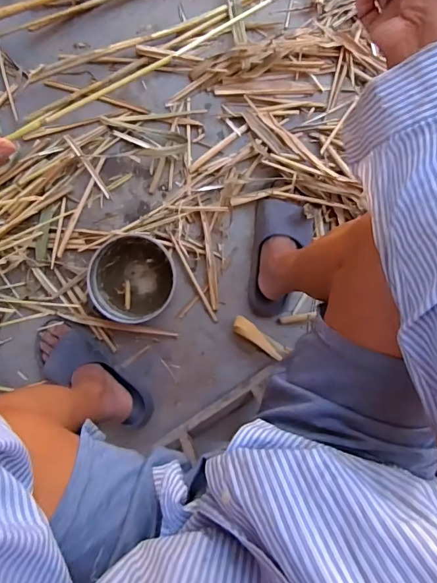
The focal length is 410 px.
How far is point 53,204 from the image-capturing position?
799mm

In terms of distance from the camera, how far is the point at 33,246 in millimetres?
806

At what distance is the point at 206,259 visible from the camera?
0.828 meters

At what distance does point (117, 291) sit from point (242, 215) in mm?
294

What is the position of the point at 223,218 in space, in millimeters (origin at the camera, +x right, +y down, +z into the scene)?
(10, -154, 827)

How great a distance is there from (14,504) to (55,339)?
0.511 metres

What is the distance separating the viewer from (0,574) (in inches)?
12.42

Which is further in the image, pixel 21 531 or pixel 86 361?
pixel 86 361

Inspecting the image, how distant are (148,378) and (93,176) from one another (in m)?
0.419

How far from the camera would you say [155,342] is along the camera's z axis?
0.851 meters

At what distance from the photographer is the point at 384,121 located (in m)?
0.351

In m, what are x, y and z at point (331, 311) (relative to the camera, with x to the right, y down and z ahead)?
(0.133, 0.019, 0.494)

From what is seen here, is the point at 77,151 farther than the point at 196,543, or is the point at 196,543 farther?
the point at 77,151

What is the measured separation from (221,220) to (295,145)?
212 millimetres

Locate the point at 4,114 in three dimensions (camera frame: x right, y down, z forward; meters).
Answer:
(-0.427, -0.355, 0.768)

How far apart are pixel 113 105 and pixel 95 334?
0.458 meters

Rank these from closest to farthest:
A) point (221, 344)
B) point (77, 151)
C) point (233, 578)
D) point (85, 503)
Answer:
point (233, 578) → point (85, 503) → point (77, 151) → point (221, 344)

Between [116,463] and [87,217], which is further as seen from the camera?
[87,217]

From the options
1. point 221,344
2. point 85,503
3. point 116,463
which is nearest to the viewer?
point 85,503

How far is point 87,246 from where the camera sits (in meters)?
0.819

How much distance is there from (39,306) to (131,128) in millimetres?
397

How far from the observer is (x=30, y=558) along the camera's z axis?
33.4 cm

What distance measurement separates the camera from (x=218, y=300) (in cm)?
84.3
